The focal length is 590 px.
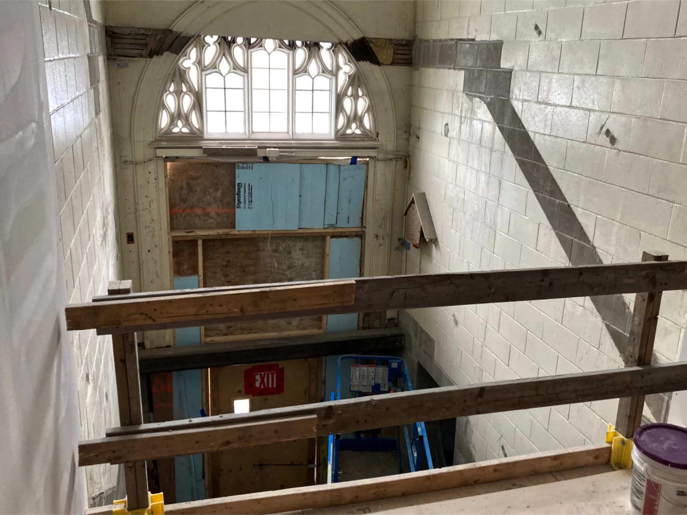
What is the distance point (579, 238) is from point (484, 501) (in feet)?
6.62

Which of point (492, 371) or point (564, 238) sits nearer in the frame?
point (564, 238)

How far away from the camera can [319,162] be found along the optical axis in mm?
6294

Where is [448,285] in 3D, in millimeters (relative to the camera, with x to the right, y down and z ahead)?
(365, 98, 2037)

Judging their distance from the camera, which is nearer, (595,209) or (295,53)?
(595,209)

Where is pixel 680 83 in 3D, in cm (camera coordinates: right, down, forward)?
(167, -86, 289)

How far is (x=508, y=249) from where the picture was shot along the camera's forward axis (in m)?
4.48

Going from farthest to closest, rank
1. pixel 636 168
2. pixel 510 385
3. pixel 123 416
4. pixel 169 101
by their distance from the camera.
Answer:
pixel 169 101 → pixel 636 168 → pixel 510 385 → pixel 123 416

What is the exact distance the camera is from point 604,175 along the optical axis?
11.3 feet

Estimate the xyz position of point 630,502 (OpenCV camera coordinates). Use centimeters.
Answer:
(107, 92, 219)

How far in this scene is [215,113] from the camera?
6.11 meters

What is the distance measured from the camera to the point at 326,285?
1855mm

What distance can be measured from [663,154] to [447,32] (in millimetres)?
2911

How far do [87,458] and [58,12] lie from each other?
5.69 feet

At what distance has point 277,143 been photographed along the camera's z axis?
6.16 meters

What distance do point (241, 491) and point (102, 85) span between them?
493 cm

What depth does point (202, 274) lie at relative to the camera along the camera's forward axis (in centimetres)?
638

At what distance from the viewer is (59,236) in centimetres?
199

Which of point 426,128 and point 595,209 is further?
point 426,128

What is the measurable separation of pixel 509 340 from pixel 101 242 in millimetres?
3026

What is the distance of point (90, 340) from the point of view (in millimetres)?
2848

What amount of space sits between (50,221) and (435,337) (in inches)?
181

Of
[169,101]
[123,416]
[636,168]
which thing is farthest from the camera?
[169,101]
